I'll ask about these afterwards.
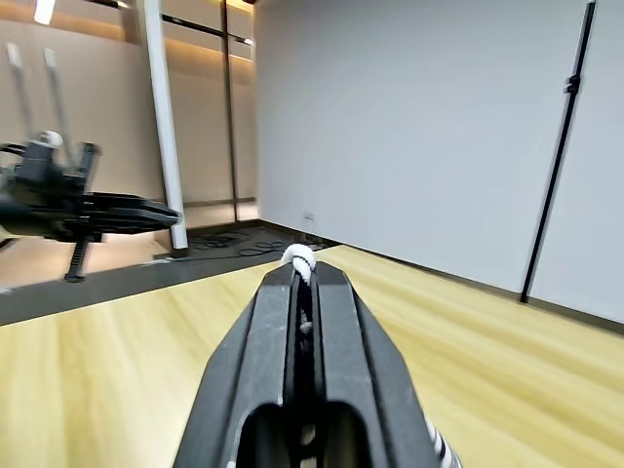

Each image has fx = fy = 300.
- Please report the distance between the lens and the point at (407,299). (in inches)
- 28.7 inches
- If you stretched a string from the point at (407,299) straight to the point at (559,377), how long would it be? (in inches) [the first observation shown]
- 12.3 inches
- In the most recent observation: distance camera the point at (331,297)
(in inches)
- 2.9 inches
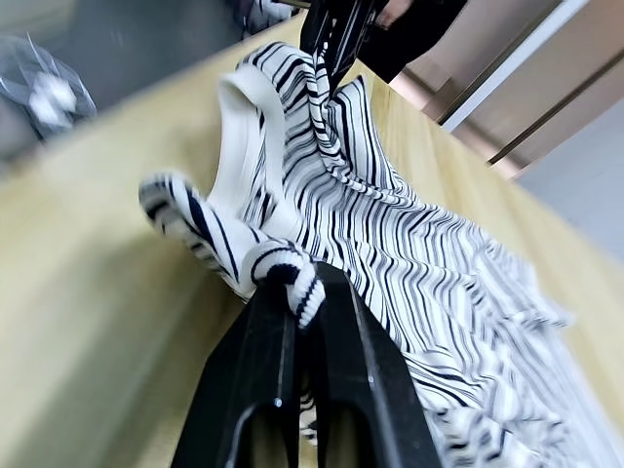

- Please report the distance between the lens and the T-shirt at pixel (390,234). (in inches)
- 9.4 inches
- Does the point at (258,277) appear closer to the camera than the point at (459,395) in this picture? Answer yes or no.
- yes
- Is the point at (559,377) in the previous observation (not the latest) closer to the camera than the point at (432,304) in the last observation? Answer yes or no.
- no
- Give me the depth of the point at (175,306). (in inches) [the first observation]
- 25.9 inches
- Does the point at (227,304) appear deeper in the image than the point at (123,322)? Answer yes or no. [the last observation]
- yes
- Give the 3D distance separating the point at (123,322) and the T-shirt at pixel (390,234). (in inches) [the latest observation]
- 7.4 inches
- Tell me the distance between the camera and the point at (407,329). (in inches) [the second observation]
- 7.5 inches
